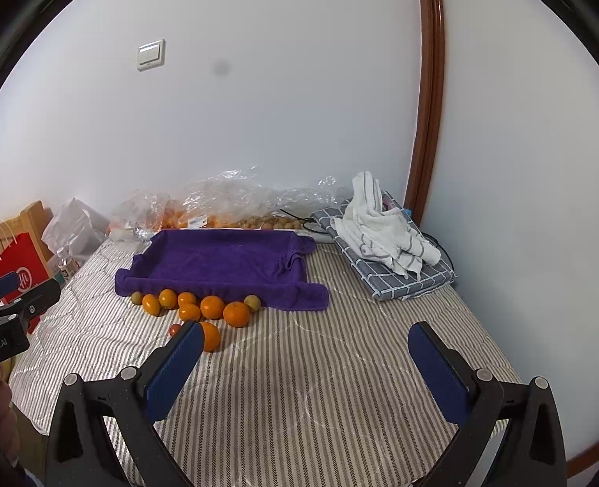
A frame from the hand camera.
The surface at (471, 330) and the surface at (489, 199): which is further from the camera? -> The surface at (489, 199).
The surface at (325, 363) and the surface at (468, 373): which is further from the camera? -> The surface at (325, 363).
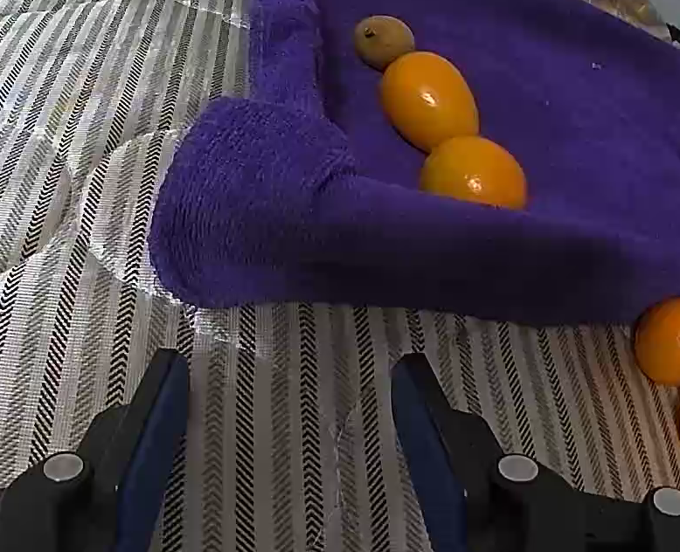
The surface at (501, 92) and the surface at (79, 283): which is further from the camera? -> The surface at (501, 92).
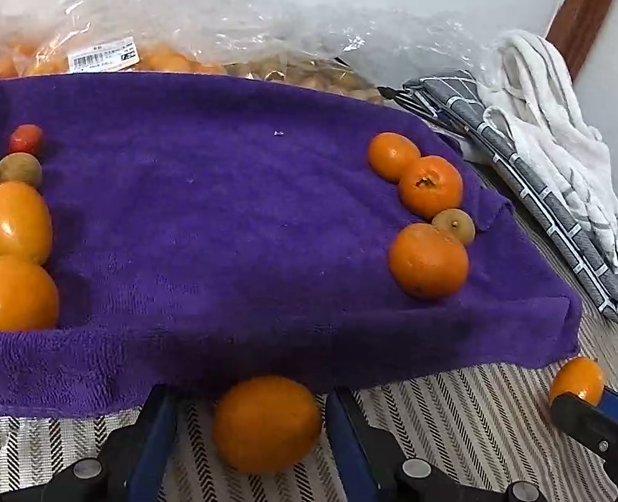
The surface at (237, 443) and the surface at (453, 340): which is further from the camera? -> The surface at (453, 340).
